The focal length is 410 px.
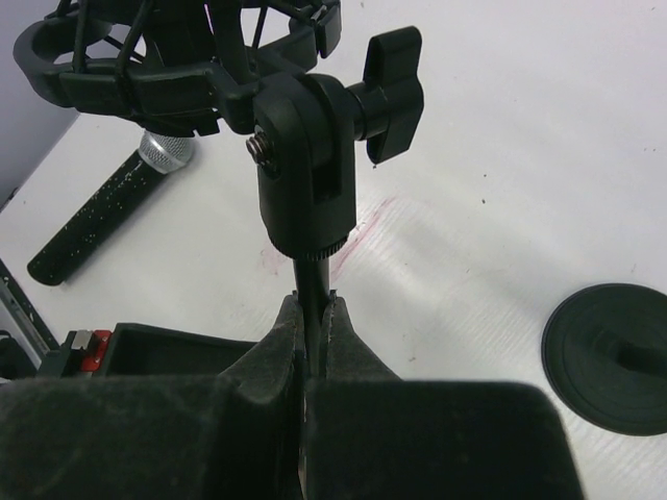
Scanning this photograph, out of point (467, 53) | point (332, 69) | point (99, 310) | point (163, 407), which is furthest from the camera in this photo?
point (99, 310)

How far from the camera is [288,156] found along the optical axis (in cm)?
8.6

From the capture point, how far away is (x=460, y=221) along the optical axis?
359mm

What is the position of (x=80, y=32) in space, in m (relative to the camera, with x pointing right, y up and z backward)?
(-0.075, 0.065, -0.119)

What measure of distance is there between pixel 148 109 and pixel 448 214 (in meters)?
0.291

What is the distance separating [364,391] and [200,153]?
460mm

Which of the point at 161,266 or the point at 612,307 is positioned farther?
the point at 161,266

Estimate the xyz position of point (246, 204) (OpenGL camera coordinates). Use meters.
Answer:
(-0.093, 0.049, -0.423)

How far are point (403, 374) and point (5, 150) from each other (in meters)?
0.574

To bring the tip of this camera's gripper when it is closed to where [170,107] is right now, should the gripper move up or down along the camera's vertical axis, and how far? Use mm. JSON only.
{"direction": "up", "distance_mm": 59}

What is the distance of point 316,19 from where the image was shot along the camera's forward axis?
0.130 meters

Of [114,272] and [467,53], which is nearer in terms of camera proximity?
[467,53]

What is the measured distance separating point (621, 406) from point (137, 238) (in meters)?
0.474

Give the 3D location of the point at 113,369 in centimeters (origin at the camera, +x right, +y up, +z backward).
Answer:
(-9.3, -4.9, -16.9)

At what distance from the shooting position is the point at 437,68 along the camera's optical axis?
390mm

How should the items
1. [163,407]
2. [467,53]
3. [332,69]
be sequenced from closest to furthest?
[163,407], [467,53], [332,69]

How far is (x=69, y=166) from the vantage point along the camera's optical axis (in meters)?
0.504

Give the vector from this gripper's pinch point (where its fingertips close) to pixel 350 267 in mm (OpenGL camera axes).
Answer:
(19, 6, -230)

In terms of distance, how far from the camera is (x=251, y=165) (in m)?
0.429

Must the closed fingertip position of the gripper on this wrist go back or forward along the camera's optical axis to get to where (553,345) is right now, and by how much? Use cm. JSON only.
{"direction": "forward", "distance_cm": 16.3}

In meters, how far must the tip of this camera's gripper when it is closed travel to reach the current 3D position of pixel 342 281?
0.230

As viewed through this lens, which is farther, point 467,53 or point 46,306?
point 46,306

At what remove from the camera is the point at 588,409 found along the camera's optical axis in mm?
296

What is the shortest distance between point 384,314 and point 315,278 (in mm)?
252

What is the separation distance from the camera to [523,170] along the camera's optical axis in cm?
35.1

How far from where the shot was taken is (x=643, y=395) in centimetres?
28.5

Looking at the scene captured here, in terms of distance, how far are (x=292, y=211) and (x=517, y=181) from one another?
1.012 feet
